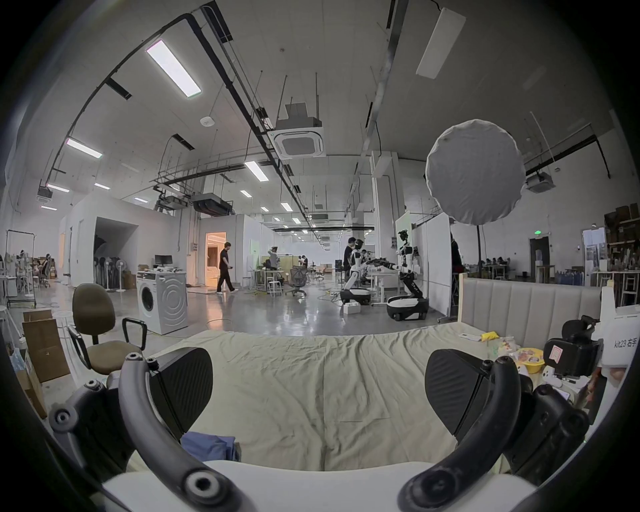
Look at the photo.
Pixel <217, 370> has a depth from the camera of sixty-nine centimetres.
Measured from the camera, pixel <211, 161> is five hundred ninety-seven centimetres away.
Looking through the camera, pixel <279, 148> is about three hundred thirty-five centimetres away.
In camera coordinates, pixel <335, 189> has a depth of eight hundred forty centimetres.
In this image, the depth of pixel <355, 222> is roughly seven hundred eighty-four centimetres.
